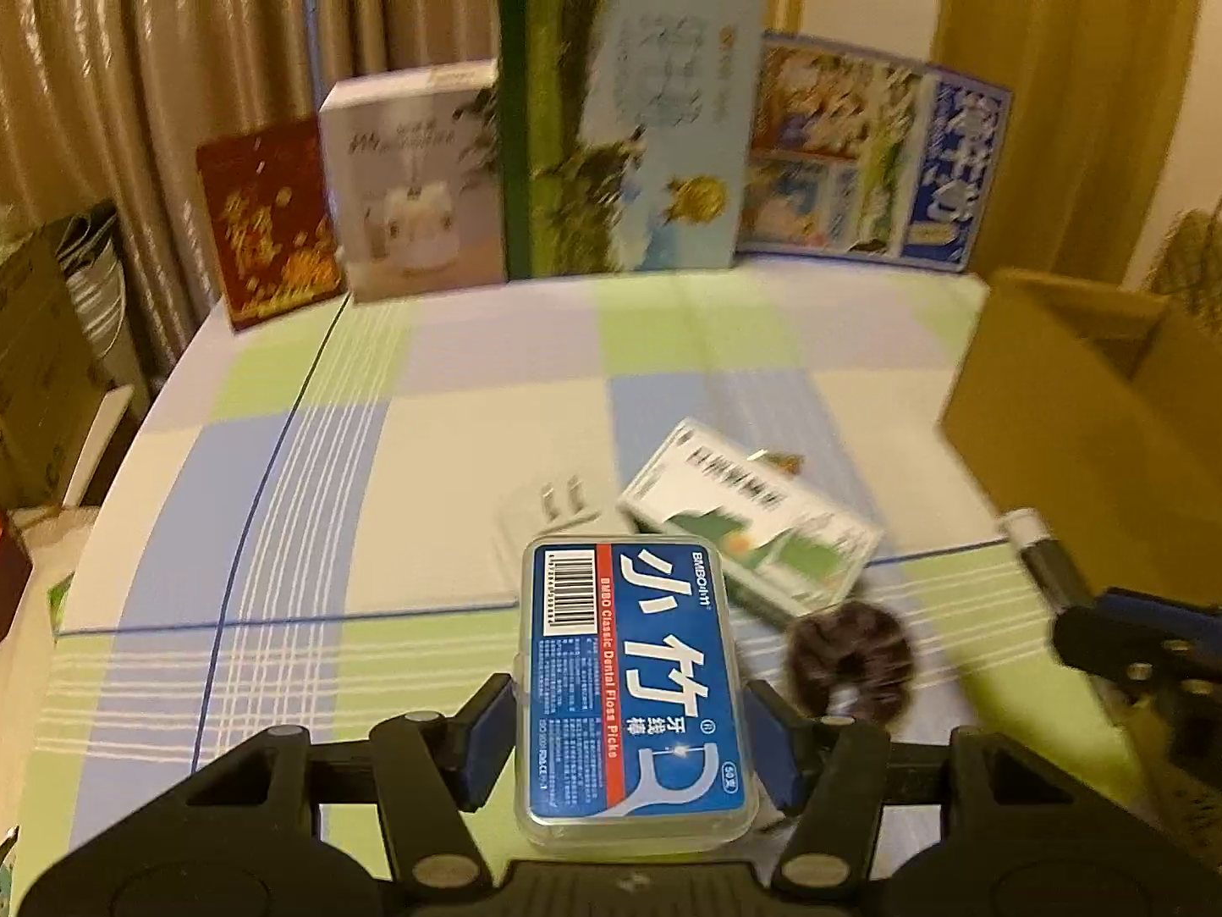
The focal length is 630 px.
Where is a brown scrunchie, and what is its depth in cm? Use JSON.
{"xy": [857, 643], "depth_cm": 24.0}
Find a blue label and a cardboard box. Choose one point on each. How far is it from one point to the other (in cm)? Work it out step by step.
Blue label: pixel (631, 693), depth ~ 13.7 cm
Cardboard box: pixel (1097, 411), depth ~ 24.5 cm
Gap in the image plane ~ 24.9 cm
Depth gap = 24.5 - 13.7 = 10.8 cm
Distance = sqrt(gap in the image plane**2 + depth gap**2) = sqrt(24.9**2 + 10.8**2) = 27.1 cm
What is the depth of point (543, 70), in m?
0.36
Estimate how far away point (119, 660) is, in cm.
24.6
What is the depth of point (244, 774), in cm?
7.7
